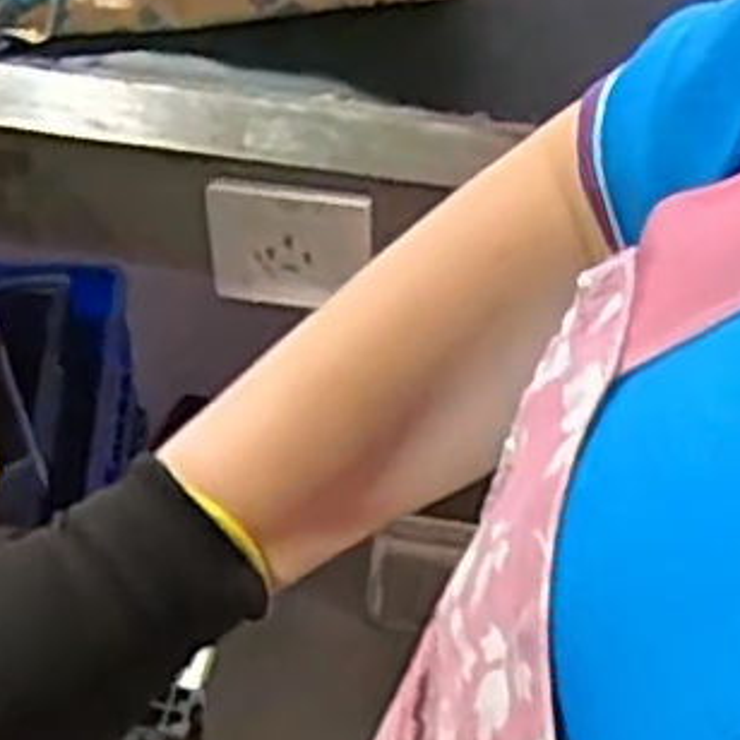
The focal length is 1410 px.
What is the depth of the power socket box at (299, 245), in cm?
76.8
